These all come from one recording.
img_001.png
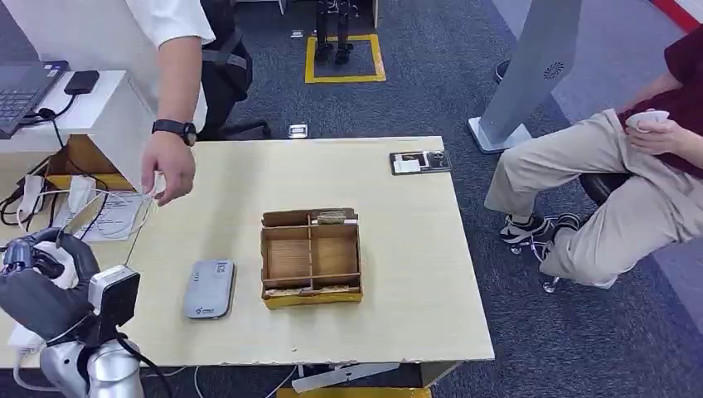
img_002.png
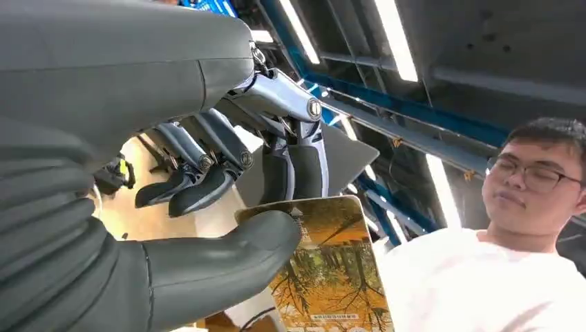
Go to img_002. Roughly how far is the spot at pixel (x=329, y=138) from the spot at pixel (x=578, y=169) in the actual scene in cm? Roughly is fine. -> approx 41cm
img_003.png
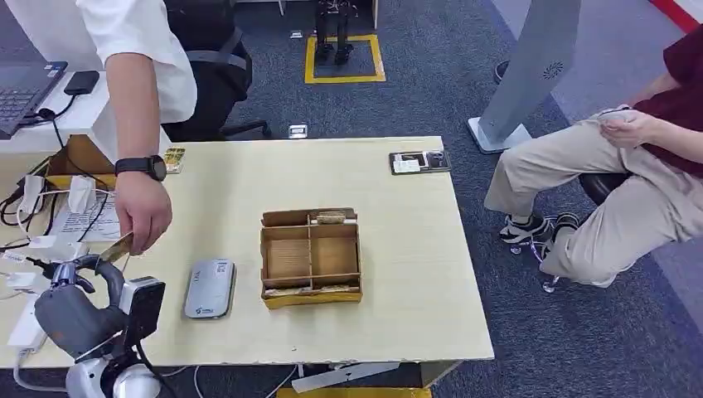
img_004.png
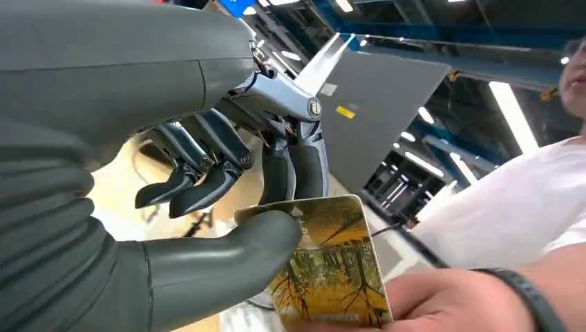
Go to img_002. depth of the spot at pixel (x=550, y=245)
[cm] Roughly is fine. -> Approximately 54cm.
